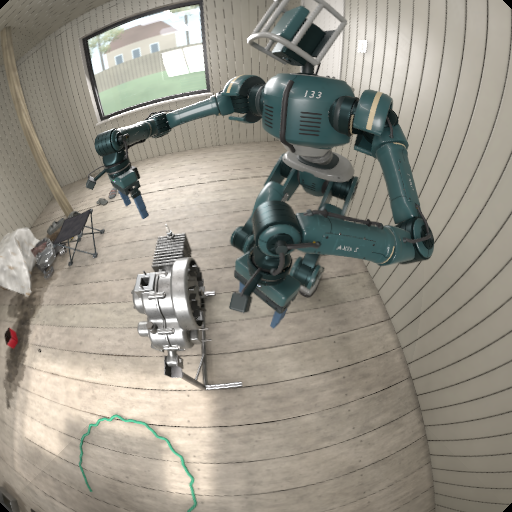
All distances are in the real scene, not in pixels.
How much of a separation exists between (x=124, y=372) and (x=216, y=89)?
2.971m

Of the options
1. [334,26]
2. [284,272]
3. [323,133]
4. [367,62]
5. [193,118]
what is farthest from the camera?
[334,26]

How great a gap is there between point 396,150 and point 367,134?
10.8cm

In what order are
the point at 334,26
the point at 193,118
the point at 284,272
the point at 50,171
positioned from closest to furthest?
the point at 284,272 < the point at 193,118 < the point at 334,26 < the point at 50,171

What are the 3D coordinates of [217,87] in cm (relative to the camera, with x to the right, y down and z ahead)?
(-48.0, -209.9, 206.5)

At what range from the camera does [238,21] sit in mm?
1395

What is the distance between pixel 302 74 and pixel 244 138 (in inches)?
100.71

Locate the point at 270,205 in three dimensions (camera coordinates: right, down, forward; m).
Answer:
(0.019, -0.066, 0.276)

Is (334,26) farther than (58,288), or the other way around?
(58,288)

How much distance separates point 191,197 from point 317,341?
158.2 cm

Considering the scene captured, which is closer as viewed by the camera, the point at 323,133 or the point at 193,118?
the point at 323,133

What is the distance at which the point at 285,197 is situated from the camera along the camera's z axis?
88.7 cm

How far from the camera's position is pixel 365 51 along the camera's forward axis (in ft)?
2.278

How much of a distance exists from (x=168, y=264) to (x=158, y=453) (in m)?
0.917

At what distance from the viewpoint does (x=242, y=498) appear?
1.640 ft

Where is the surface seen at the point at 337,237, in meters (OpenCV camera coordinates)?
(0.113, -0.026, 0.282)

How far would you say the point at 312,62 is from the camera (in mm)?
349

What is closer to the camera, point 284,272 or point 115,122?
point 284,272

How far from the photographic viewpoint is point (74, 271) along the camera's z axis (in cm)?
133.3

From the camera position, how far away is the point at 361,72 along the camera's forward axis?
829 millimetres

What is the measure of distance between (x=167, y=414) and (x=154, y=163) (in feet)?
9.183

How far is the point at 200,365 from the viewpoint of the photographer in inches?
34.61

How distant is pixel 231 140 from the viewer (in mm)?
2676
